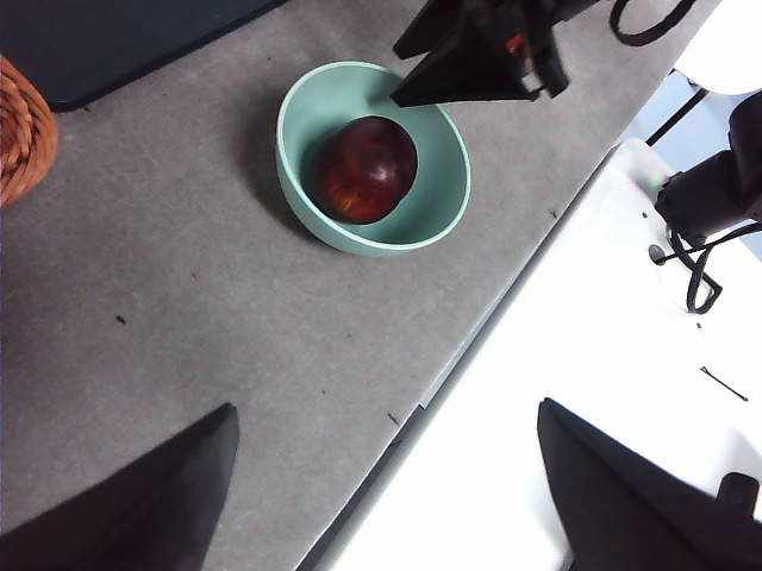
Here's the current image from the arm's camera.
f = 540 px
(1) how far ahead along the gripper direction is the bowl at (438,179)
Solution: 24.7 cm
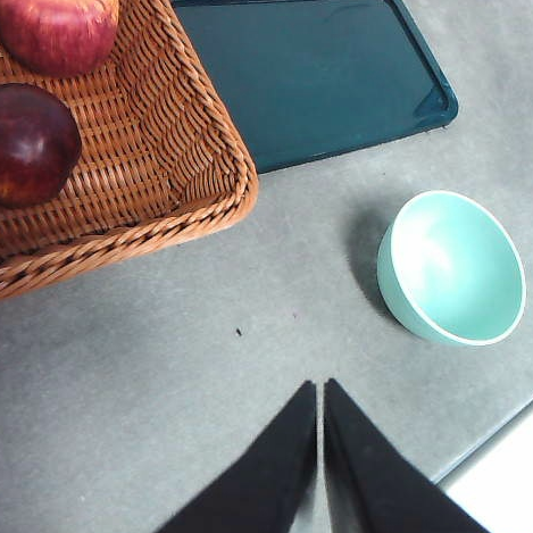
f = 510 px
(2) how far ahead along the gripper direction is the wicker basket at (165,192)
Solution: 23.9 cm
